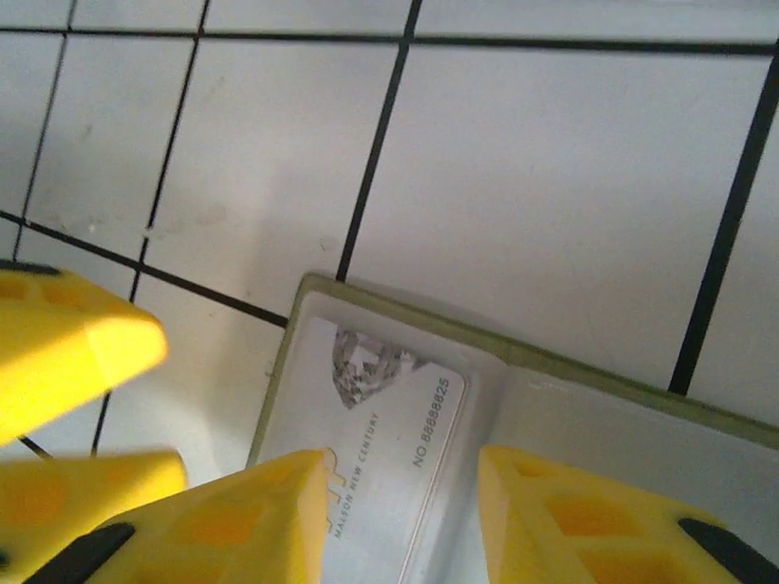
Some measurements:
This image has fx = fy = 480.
the white credit card at (390, 402) distance along gripper axis	1.6 inches
gripper advance needed to reach the holder at (402, 304)	2.5 inches
pre-approach TCP alignment for the holder at (402, 304)	Right 0.1 inches; up 0.2 inches
